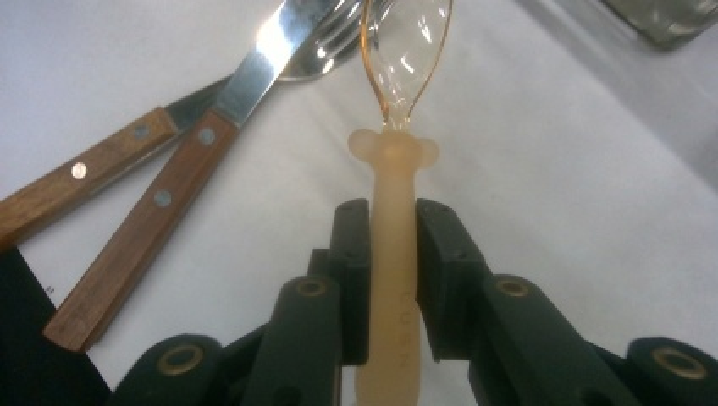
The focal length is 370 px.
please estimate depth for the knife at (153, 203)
Close to 131 mm.
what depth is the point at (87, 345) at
Approximately 129 mm.
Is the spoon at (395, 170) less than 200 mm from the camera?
Yes.
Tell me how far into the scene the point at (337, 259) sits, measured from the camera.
70 mm.
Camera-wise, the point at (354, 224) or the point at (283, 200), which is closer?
The point at (354, 224), by the look of it.
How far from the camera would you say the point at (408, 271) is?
The camera is 81 mm from the point at (408, 271).
